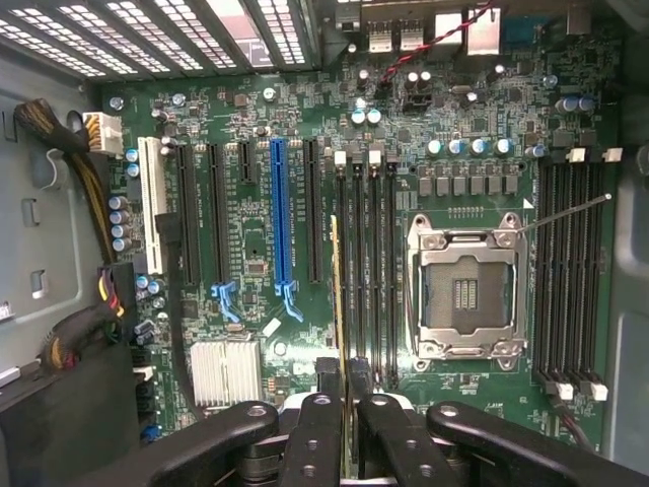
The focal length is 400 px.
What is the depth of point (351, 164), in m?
0.249
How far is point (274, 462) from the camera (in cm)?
9.6
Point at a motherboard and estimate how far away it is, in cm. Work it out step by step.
Position in the image: (357, 205)
Edge pixels: (115, 226), (612, 235)
Size in the image = √((612 − 115)² + (235 − 226)²) = 497 px
Physical size ≈ 31.7 cm
Depth = focal length × physical size / size in the image = 400 × 31.7 / 497 = 25.5 cm
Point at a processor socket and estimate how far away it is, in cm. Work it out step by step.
Position in the image: (467, 274)
Edge pixels: (466, 230), (466, 358)
Size in the image = 358 − 230 = 128 px
Physical size ≈ 8.3 cm
Depth = focal length × physical size / size in the image = 400 × 8.3 / 128 = 25.9 cm
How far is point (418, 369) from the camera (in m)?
0.265
